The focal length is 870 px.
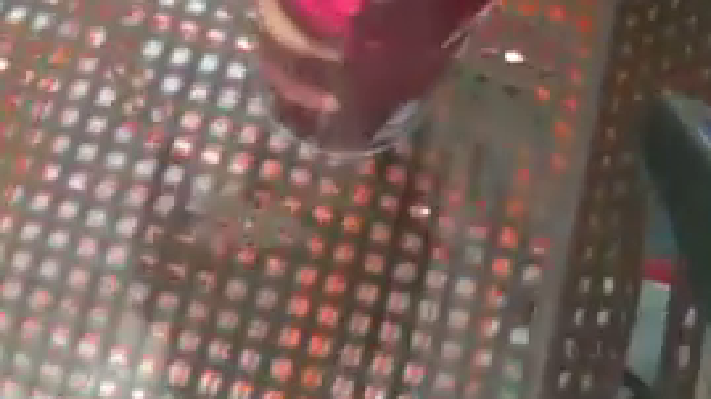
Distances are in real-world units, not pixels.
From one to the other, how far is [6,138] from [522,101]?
0.627 feet

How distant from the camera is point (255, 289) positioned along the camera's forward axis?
0.308 meters

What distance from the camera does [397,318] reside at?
0.311m

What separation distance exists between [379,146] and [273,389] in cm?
9.2

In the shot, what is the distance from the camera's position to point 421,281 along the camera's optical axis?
313mm

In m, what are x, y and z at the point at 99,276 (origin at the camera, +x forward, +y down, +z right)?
(0.303, 0.028, -0.092)

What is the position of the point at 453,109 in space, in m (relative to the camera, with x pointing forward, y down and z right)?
(0.324, -0.033, 0.035)

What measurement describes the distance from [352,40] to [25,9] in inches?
6.84

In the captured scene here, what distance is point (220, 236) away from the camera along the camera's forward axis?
310mm

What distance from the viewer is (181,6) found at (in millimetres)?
323

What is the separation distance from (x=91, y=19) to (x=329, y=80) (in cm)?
13.1

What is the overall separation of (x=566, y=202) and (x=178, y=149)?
0.141 meters

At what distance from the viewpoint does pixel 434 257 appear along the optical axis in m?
0.315

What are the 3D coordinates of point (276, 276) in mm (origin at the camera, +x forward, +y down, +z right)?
(310, 27, -29)

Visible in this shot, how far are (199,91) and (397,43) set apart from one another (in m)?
0.134

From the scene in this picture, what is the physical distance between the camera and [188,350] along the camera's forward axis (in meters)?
0.303

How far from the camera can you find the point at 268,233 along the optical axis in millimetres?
312

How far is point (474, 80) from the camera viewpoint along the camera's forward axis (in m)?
0.327
